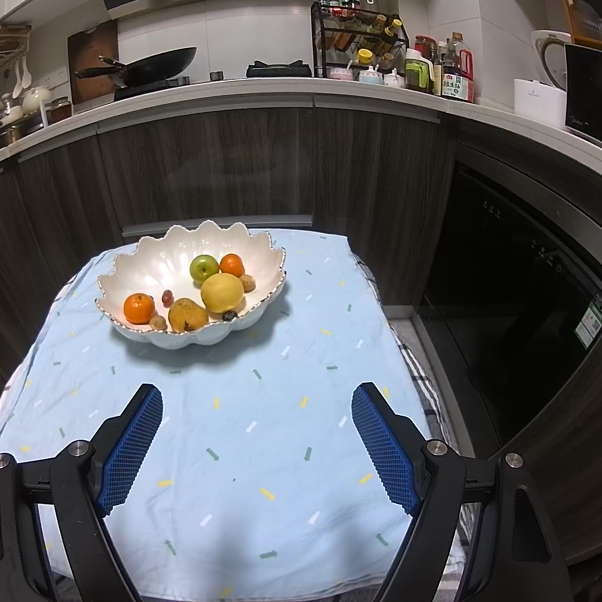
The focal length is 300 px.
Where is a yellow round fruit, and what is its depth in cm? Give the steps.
Pixel: (221, 290)
Opposite edges: (202, 299), (242, 285)
Size in pixels = √((242 - 202)² + (299 - 285)²) = 42 px
Real size ≈ 5.9 cm
Depth = focal length × real size / size in pixels = 300 × 5.9 / 42 = 42.1 cm
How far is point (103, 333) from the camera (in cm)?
41.4
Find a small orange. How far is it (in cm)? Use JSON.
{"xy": [137, 307], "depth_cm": 40.0}
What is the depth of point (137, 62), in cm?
64.9
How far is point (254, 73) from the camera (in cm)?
70.9
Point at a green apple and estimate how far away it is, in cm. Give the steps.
Pixel: (205, 266)
Opposite edges: (190, 275), (215, 259)
Size in pixels = √((215 - 190)² + (275 - 259)²) = 30 px
Real size ≈ 4.7 cm
Depth = focal length × real size / size in pixels = 300 × 4.7 / 30 = 47.0 cm
